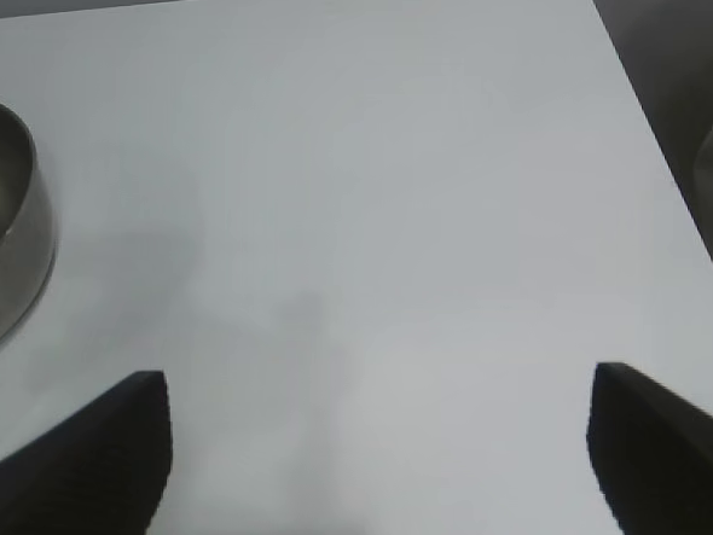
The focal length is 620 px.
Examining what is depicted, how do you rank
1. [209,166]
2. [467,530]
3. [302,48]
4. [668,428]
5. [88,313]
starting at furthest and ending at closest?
[302,48] > [209,166] > [88,313] > [467,530] > [668,428]

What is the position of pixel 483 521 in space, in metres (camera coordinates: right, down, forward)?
(0.061, 0.121, 0.298)

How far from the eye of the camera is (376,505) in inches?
12.00

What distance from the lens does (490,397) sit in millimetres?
336

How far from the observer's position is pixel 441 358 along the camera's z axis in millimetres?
352

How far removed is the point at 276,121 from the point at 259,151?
35mm

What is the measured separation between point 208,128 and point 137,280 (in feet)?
0.480

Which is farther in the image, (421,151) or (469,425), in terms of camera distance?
(421,151)

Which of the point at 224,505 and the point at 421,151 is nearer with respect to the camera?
the point at 224,505

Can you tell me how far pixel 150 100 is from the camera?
503mm

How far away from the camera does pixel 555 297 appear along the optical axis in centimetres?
37.3

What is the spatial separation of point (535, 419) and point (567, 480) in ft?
0.107

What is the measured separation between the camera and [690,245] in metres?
0.393

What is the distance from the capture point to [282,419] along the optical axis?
333 mm

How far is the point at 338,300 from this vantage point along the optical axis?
379mm

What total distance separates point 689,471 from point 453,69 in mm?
469

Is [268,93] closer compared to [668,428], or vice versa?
[668,428]

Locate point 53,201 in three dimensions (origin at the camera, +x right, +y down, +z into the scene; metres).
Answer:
(-0.210, -0.046, 0.438)

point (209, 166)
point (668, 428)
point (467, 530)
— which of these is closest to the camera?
point (668, 428)

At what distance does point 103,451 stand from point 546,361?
29.1 centimetres

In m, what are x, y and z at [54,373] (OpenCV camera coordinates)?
(-0.169, 0.060, 0.356)

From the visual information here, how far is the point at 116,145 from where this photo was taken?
471mm
